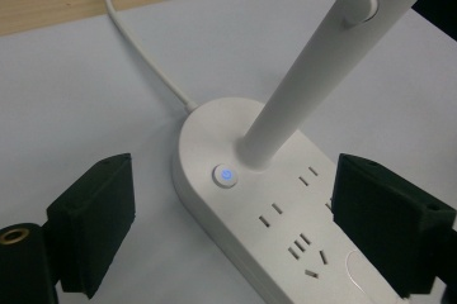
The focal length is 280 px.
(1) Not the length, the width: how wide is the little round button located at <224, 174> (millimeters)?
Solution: About 15 mm across.
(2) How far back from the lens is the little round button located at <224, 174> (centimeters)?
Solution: The camera is 17.1 cm from the little round button located at <224, 174>.
